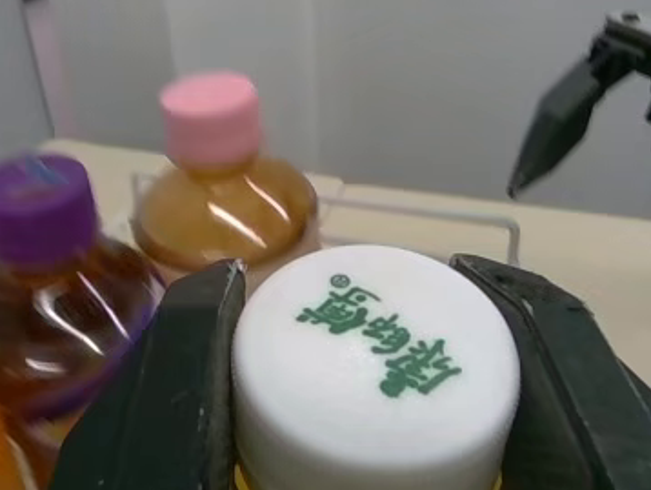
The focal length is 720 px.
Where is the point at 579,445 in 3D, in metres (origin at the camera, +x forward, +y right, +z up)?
(0.064, 0.022, -0.017)

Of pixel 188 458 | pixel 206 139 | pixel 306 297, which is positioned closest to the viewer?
pixel 188 458

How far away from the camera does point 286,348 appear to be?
78 millimetres

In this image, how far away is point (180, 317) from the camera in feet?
0.255

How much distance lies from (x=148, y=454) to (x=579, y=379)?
40mm

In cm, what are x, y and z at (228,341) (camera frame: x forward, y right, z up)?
(8.0, -1.1, -1.1)

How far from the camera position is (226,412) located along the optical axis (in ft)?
0.244

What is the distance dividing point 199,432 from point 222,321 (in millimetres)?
19

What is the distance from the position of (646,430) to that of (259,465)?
38mm

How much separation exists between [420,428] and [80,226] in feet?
0.496

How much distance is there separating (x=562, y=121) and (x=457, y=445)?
0.609ft

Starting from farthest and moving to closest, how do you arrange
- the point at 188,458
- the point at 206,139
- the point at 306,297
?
the point at 206,139 → the point at 306,297 → the point at 188,458

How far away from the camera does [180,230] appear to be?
20.9 centimetres

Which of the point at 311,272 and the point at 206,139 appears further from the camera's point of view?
the point at 206,139

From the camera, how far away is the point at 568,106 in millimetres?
234

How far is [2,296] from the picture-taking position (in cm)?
19.2

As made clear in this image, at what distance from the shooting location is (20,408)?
182 mm

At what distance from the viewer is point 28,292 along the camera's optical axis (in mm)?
192

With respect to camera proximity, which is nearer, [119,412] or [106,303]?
[119,412]

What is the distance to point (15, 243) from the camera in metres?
0.186

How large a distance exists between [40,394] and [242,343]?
12.5cm

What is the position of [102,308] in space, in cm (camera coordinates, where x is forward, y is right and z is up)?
(19.6, -6.2, -1.8)
